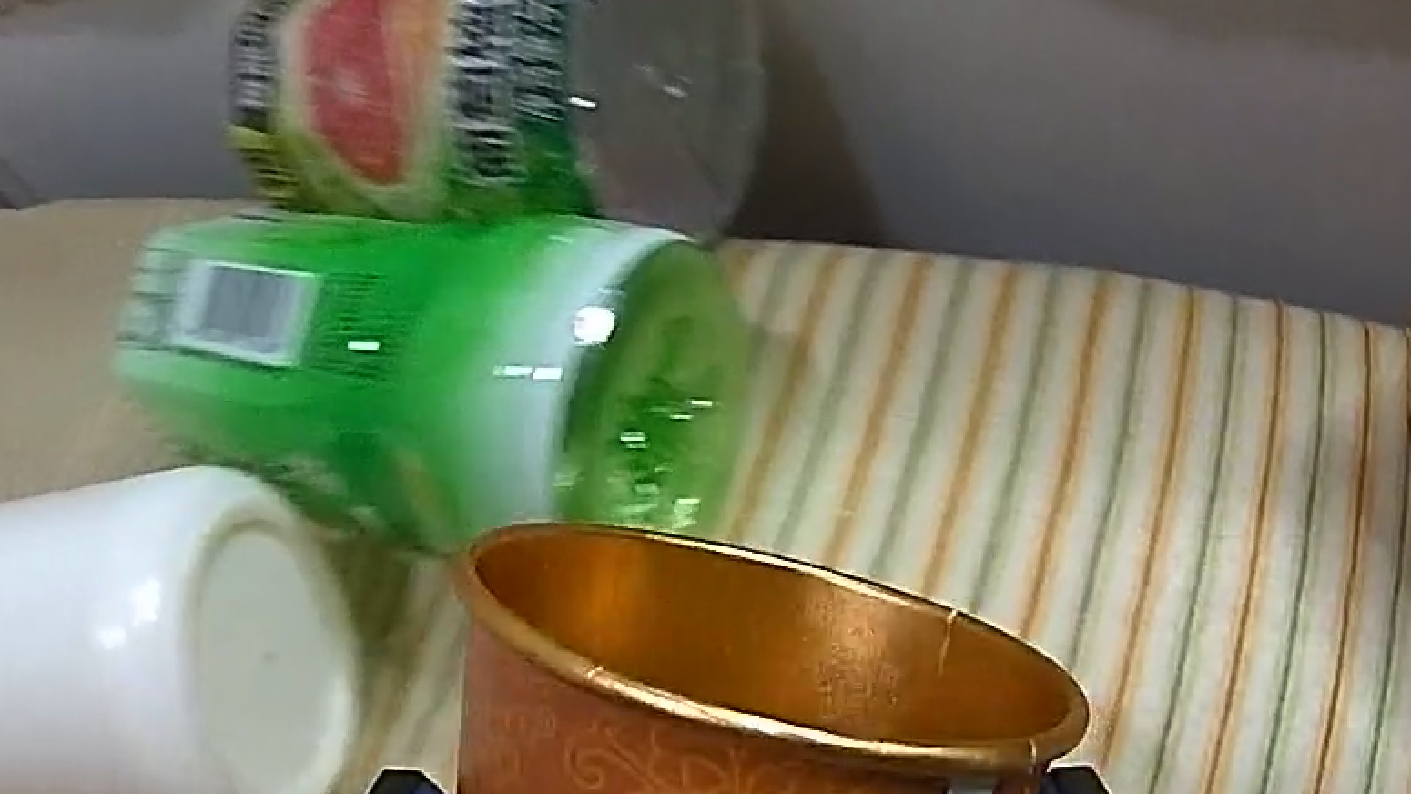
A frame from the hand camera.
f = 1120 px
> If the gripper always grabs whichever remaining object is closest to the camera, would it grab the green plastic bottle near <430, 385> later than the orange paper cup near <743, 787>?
Yes.
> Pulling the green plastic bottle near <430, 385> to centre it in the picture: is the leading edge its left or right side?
Right.
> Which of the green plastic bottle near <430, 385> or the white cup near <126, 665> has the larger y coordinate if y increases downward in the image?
The white cup.
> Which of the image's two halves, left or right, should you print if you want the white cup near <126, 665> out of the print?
Right.
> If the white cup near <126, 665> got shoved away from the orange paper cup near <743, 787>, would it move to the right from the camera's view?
No.
